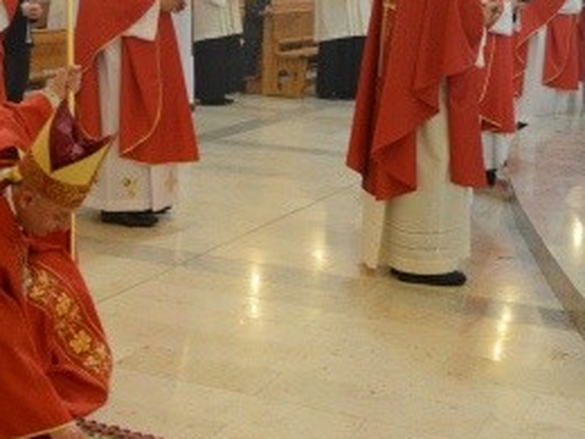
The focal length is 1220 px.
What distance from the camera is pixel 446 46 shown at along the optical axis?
561 centimetres

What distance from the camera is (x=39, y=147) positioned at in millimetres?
3456

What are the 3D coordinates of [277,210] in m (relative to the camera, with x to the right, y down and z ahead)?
(-0.09, -0.05, 7.41)

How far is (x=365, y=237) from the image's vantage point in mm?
6051

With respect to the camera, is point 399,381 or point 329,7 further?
point 329,7

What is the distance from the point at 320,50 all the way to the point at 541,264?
735 cm

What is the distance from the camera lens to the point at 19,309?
3641mm

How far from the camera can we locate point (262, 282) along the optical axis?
5792 mm

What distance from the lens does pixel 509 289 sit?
5884 millimetres

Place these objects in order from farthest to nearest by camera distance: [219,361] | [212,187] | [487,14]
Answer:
[212,187] > [487,14] > [219,361]

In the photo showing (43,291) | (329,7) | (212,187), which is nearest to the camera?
(43,291)

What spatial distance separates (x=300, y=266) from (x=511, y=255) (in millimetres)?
1196

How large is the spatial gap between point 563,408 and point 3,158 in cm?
211

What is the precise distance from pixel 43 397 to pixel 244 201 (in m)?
4.06

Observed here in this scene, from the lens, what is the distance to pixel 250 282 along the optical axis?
19.0 ft

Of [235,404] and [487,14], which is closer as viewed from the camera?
[235,404]

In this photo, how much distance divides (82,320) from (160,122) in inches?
119

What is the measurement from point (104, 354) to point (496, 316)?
2059 millimetres

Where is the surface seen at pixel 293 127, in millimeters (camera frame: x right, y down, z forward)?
(3, -820, 11023)

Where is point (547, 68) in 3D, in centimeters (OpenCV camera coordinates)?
(242, -143, 1206)

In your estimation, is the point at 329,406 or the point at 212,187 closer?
the point at 329,406

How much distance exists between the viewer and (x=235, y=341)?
4.89 meters

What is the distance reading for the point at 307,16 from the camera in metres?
13.9
